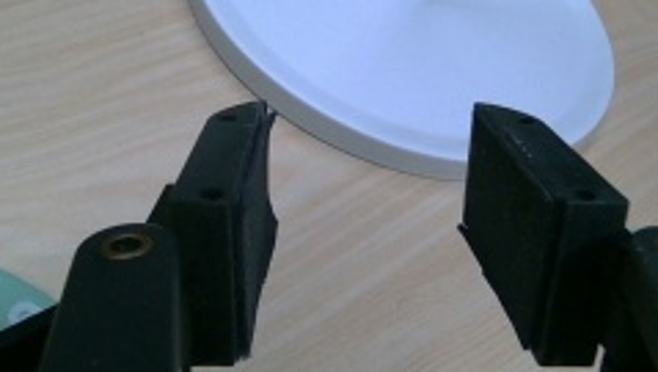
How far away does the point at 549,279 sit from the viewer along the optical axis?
0.083 meters

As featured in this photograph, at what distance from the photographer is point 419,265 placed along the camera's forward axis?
0.672 ft

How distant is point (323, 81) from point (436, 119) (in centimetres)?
4.6

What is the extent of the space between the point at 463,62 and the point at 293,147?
90mm

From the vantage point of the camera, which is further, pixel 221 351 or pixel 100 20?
pixel 100 20

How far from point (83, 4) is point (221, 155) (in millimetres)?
170

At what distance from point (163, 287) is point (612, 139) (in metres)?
0.256

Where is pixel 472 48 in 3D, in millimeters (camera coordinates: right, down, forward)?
(64, -61, 263)

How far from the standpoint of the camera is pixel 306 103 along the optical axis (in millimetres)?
215

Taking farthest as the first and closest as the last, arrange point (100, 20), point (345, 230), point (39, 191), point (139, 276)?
point (100, 20) > point (345, 230) > point (39, 191) > point (139, 276)

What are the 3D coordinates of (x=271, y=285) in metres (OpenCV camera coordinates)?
(-0.018, 0.030, 0.185)

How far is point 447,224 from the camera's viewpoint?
0.714 feet

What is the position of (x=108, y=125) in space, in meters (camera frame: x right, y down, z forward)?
(-0.074, -0.020, 0.200)

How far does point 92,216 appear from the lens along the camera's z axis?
7.12 inches

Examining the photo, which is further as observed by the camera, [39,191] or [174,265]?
[39,191]

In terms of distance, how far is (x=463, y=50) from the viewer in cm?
26.0

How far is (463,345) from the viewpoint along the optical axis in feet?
0.632

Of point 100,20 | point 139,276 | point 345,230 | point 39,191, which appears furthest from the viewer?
point 100,20

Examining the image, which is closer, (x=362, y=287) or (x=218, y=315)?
(x=218, y=315)

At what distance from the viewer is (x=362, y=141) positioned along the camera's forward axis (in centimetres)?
21.7

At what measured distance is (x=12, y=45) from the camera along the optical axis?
20.7 cm

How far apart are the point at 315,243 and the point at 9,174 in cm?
9.6
